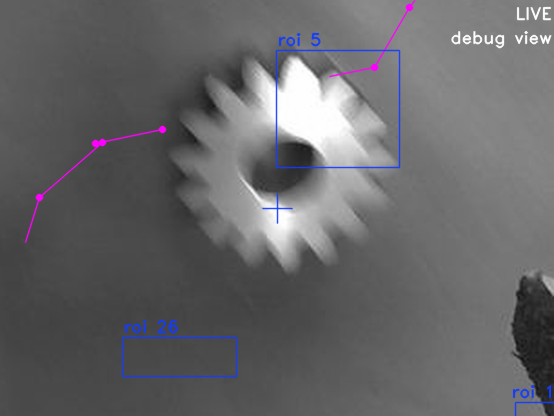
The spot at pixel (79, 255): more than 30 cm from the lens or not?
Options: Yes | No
No
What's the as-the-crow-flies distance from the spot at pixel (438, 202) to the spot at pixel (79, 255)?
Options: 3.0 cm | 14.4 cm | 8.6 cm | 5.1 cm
8.6 cm
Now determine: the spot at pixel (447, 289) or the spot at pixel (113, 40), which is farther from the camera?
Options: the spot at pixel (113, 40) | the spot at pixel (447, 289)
the spot at pixel (447, 289)
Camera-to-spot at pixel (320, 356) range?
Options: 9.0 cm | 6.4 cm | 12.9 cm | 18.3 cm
18.3 cm
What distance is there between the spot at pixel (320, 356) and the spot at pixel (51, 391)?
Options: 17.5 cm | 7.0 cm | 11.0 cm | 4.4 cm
7.0 cm
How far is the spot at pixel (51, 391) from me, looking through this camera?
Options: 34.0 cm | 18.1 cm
18.1 cm
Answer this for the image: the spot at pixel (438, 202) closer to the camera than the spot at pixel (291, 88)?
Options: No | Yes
No
